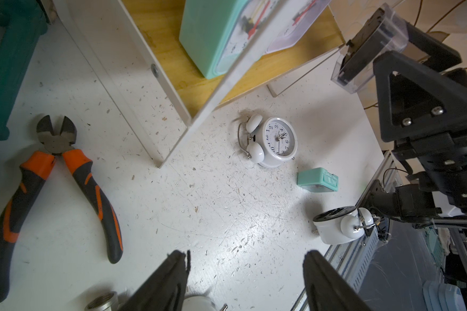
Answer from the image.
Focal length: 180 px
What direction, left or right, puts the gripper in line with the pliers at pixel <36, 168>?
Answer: left
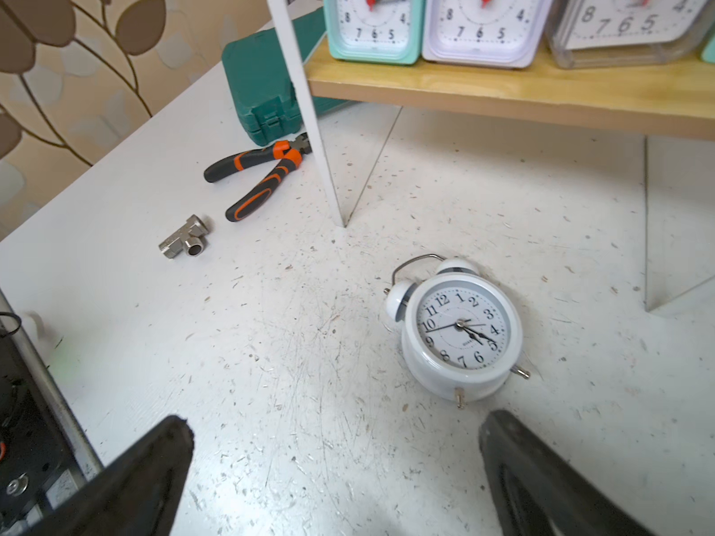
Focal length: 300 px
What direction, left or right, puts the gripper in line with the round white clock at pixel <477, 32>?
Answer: right
